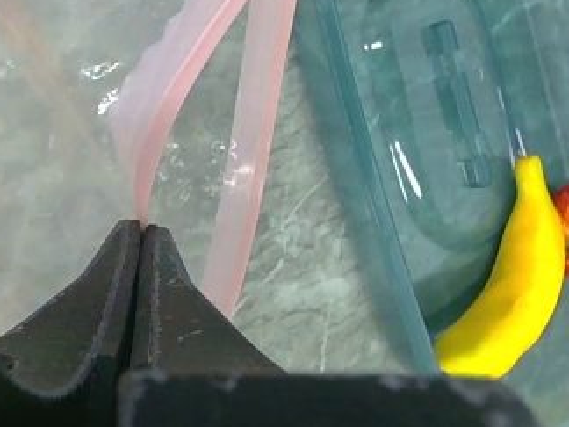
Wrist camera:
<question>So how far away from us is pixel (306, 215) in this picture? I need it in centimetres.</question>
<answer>39.3 centimetres</answer>
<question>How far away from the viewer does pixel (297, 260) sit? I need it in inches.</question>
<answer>15.4 inches</answer>
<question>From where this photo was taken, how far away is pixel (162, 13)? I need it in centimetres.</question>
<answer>34.2 centimetres</answer>
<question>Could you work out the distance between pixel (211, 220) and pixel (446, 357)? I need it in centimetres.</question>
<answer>14.1 centimetres</answer>
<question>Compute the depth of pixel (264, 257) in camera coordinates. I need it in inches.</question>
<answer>15.0 inches</answer>
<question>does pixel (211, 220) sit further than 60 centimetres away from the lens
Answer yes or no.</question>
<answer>no</answer>
